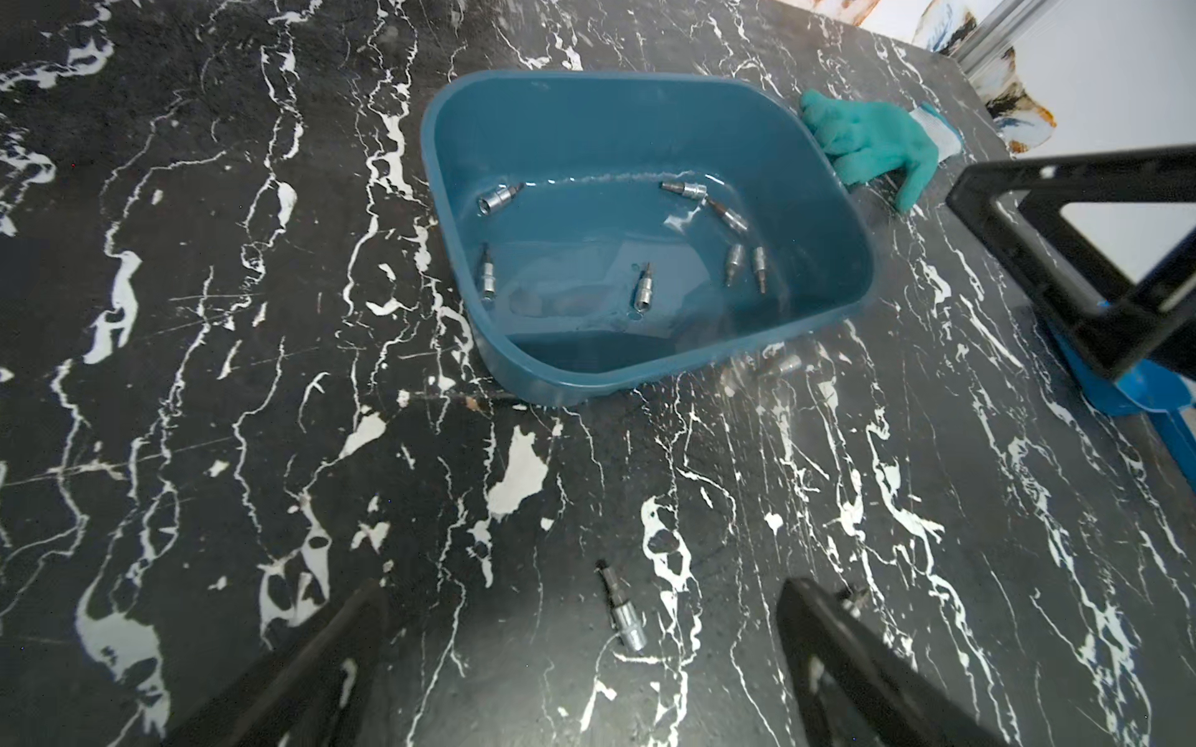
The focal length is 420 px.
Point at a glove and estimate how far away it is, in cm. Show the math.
Pixel: (874, 138)
Opposite edges: (801, 110), (932, 176)
Span in the image = sqrt((932 - 801)^2 + (176 - 110)^2) = 147 px
True span ≈ 13.8 cm
Depth = focal length * true span / span in the image = 420 * 13.8 / 147 = 39.4 cm
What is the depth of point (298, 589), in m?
0.167
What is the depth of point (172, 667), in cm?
14.9
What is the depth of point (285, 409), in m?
0.188
